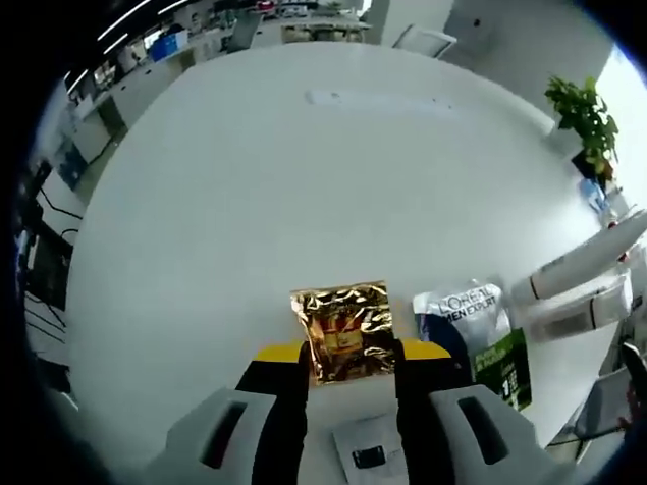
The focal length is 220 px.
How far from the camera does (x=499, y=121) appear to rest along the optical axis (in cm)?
33.1

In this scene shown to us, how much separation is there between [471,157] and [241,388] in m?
0.347

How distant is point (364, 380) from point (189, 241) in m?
0.186

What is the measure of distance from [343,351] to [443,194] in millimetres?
185

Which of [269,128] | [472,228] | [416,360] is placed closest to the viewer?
[416,360]

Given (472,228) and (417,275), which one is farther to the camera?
(472,228)

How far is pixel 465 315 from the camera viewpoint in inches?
5.59

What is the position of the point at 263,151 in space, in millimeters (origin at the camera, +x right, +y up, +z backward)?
(-70, 103, -223)

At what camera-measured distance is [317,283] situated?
0.517ft

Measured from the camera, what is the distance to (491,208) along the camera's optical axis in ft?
0.648

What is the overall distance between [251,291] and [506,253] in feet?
0.836

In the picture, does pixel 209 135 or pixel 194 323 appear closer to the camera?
pixel 194 323

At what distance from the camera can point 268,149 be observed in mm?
224

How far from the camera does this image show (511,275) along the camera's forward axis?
0.159 metres

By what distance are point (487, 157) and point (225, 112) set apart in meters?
0.418

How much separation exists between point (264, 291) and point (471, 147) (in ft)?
1.115

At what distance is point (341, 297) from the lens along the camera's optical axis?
135 mm

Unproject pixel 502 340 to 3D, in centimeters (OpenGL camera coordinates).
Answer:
(15.8, -8.8, -12.7)

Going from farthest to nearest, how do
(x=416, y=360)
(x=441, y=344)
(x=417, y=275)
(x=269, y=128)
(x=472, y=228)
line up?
(x=269, y=128) > (x=472, y=228) > (x=417, y=275) > (x=441, y=344) > (x=416, y=360)

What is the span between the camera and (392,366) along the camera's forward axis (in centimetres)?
11.5

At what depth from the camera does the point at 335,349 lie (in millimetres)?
121

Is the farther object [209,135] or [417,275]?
[209,135]

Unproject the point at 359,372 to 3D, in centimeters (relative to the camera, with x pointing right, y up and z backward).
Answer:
(2.1, -8.0, -11.5)
